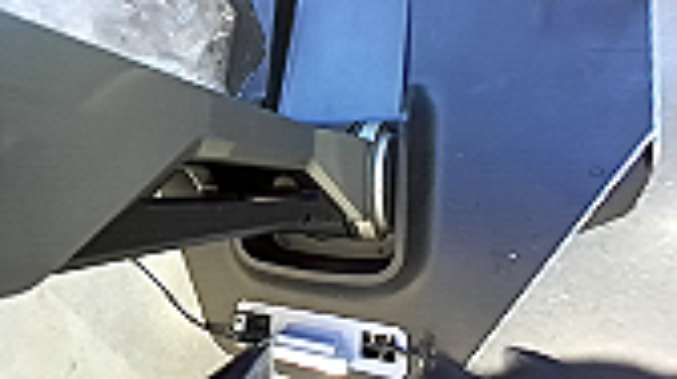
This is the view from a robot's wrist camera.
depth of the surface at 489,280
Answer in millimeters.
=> 357 mm
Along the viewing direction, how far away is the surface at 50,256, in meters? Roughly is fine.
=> 0.12 m
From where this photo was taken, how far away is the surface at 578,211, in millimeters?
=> 333 mm
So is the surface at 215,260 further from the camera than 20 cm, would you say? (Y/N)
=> Y
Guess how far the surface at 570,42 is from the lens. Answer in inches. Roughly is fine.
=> 14 in
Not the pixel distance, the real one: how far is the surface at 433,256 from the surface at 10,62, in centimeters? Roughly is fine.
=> 35 cm
